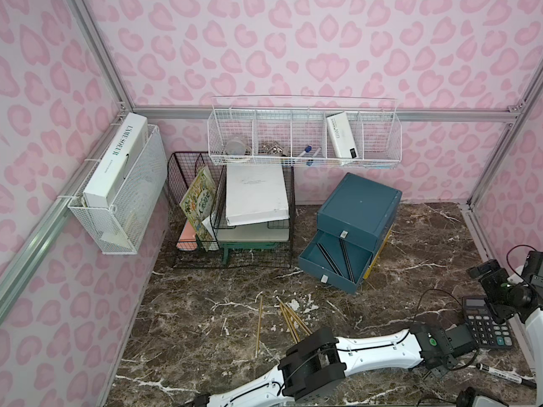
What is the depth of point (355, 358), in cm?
55.6
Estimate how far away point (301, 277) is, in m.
1.024
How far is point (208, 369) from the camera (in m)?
0.844
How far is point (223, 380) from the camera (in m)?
0.823
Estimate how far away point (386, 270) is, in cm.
103.8
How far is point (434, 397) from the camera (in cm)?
79.8
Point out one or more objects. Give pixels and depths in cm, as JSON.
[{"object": "black pencils in drawer", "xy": [332, 265], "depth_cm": 95.1}, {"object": "white paper stack", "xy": [254, 195], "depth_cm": 90.4}, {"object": "colorful picture book", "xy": [197, 204], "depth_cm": 100.0}, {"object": "black wire file rack", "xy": [220, 215], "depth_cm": 94.9}, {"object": "green stool frame", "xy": [225, 246], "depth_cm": 97.7}, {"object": "white small box", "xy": [339, 124], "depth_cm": 92.6}]
